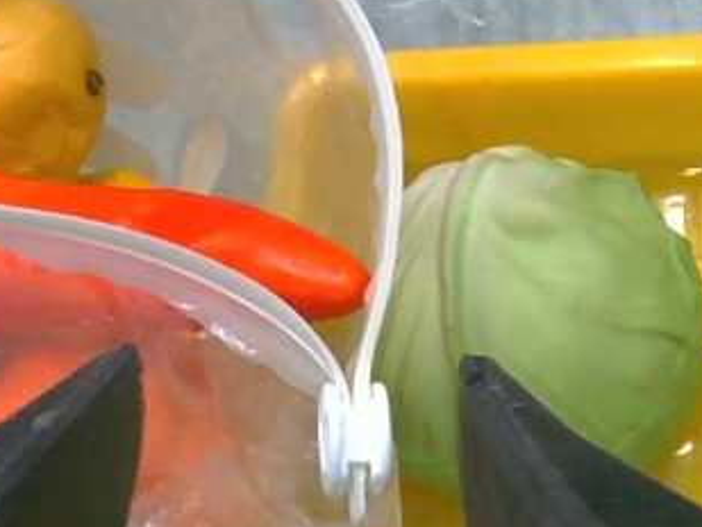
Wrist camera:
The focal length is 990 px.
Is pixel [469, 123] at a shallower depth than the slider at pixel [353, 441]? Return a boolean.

False

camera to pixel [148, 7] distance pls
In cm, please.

22.4 cm from the camera.

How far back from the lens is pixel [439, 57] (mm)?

Its depth is about 287 mm.

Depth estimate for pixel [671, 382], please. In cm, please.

It's roughly 24.2 cm from the lens.

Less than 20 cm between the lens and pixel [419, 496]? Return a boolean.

False

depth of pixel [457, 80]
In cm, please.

I'd say 28.3 cm.

